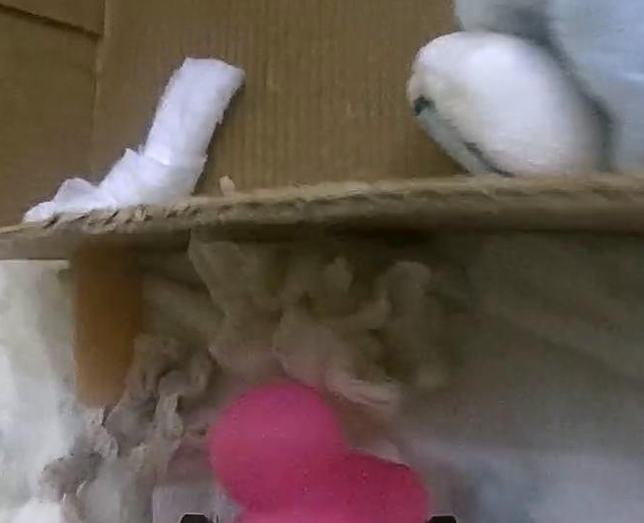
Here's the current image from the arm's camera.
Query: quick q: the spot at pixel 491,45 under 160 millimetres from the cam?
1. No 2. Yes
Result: 2.
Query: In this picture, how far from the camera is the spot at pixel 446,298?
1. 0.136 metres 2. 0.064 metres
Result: 1.
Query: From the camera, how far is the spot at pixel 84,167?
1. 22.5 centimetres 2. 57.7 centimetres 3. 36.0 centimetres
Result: 1.
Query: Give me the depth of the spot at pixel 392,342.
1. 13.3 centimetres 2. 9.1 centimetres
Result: 1.
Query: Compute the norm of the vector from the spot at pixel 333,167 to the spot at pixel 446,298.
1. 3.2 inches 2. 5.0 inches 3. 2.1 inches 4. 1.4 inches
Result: 3.
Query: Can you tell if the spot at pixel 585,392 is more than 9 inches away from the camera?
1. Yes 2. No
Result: 2.
